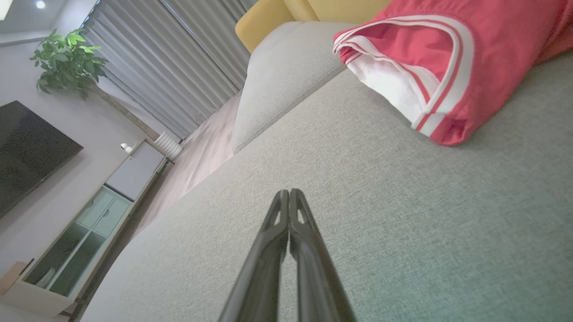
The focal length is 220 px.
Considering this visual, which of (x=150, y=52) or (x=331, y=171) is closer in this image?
(x=331, y=171)

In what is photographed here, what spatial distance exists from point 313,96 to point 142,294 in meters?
0.441

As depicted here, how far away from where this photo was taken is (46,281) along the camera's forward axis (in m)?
1.551

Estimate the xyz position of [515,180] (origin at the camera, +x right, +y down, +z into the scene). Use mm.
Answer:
(142, 1, 132)

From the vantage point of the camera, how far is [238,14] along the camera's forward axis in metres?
3.014

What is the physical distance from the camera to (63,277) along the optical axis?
1632mm

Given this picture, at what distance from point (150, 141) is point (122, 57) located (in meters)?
1.465

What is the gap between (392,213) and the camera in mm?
167

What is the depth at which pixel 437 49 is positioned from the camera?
18.0cm

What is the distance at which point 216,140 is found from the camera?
2399 millimetres

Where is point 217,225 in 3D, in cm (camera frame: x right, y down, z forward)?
(-9.7, 6.5, 30.6)

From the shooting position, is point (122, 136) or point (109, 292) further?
point (122, 136)

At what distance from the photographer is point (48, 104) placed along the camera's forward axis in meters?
2.348

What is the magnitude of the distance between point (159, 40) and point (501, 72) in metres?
4.036

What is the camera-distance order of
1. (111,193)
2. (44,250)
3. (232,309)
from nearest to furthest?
(232,309) < (44,250) < (111,193)

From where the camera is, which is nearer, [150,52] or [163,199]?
[163,199]

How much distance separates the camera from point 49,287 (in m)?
1.540

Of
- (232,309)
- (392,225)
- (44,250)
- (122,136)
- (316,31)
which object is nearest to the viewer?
(232,309)

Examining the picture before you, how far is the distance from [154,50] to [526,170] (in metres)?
4.133

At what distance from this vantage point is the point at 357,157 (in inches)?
8.72

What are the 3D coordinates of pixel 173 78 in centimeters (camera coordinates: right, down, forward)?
(-177.0, -157.5, 341.8)

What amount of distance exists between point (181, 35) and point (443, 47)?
3870 millimetres

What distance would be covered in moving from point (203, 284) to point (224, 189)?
0.153 metres
